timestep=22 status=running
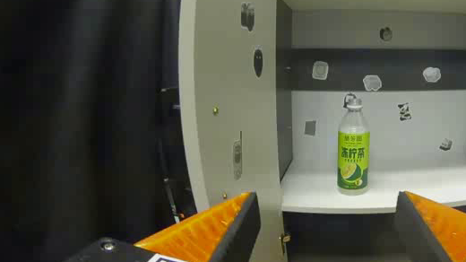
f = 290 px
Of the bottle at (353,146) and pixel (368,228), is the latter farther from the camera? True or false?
true
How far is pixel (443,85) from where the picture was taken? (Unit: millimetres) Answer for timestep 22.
542 millimetres
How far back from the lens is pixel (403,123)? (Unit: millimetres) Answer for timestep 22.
602 millimetres
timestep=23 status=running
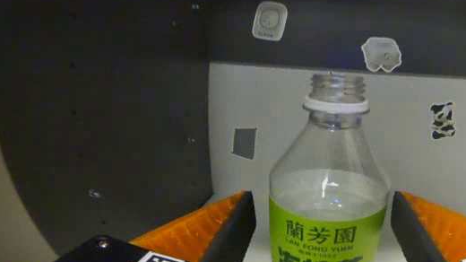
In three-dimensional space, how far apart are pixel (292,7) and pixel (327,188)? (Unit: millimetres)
233 millimetres
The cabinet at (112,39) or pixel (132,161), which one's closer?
the cabinet at (112,39)
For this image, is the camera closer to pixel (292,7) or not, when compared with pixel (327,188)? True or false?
false
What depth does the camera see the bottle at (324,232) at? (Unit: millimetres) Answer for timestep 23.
114 millimetres
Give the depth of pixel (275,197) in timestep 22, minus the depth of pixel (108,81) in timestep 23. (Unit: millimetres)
292 millimetres
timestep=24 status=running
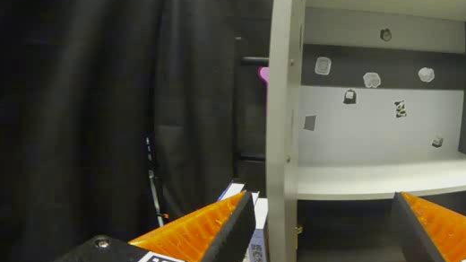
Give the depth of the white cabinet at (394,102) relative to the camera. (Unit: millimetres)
631 millimetres
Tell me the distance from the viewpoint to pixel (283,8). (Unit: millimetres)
195 millimetres
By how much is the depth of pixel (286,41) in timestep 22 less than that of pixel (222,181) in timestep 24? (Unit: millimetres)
337 millimetres
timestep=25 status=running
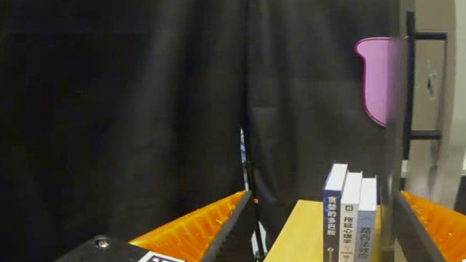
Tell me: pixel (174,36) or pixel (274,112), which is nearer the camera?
pixel (174,36)
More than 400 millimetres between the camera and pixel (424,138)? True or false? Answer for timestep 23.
false
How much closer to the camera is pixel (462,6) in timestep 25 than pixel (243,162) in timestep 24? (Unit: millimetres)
760 millimetres
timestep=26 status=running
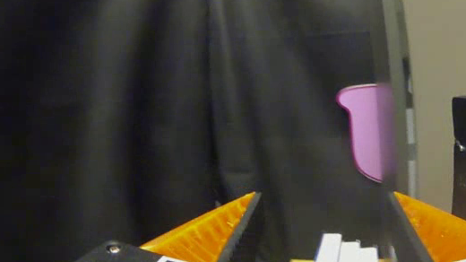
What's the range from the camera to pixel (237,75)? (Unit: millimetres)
703 millimetres
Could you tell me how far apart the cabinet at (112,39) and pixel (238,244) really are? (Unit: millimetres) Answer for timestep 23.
158 millimetres
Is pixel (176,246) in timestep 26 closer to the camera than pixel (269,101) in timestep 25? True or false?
true
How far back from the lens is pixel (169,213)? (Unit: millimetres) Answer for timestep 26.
569 millimetres
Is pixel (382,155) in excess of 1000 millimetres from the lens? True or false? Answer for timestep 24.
false
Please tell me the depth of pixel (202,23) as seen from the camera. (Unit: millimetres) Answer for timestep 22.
213 millimetres
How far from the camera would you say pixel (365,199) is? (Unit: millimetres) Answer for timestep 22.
485 millimetres
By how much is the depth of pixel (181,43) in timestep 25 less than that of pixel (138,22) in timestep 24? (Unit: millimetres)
137 millimetres
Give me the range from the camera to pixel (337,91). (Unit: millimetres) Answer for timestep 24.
659 millimetres
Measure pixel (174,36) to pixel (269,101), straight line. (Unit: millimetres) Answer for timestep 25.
375 millimetres
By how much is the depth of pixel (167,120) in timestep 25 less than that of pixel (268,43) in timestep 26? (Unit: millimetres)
99 millimetres
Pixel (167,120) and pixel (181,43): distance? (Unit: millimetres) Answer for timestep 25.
177 millimetres
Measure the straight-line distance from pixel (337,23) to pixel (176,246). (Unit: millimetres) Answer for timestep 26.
654 millimetres
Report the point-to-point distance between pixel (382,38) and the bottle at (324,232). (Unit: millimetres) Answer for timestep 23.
237 millimetres
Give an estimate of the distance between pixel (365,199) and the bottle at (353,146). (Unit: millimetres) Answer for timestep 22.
122 millimetres
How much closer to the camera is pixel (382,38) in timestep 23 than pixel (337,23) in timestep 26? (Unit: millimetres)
351 millimetres
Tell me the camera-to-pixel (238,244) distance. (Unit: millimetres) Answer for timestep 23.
134 millimetres
